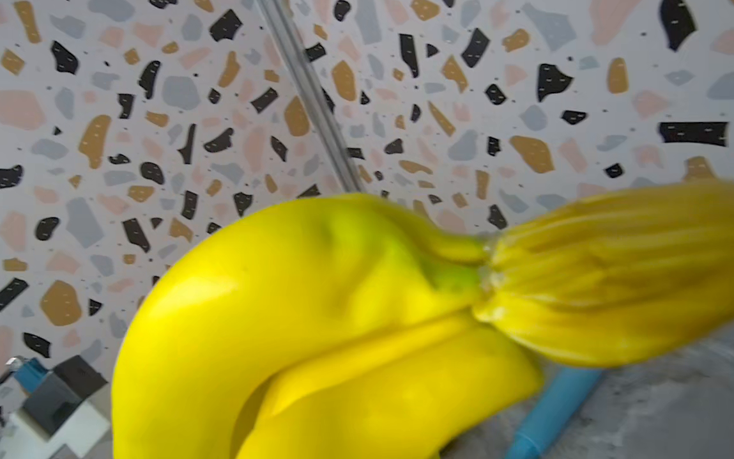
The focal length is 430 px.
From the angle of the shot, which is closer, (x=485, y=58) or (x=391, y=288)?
(x=391, y=288)

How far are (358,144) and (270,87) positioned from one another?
187 mm

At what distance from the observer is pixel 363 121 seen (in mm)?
780

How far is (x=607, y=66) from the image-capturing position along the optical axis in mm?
502

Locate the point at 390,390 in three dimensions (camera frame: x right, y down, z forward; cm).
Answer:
(0.3, 2.6, 7.2)

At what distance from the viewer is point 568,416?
48.5cm

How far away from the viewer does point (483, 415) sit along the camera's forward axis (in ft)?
0.244

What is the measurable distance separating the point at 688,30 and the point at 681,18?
0.012 m

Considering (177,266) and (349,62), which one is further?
(349,62)

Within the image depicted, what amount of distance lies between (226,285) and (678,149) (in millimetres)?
546

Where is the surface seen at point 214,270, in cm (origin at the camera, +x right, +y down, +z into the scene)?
(-3.0, 0.8, 8.0)

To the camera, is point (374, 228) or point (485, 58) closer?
point (374, 228)

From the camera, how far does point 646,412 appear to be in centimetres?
48.2

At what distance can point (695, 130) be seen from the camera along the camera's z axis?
487 mm

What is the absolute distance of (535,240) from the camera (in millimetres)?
76

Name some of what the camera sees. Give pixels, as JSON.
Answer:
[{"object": "bright yellow banana", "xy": [317, 384]}]

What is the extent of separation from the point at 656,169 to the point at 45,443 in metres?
0.602

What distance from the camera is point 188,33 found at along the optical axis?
26.22 inches
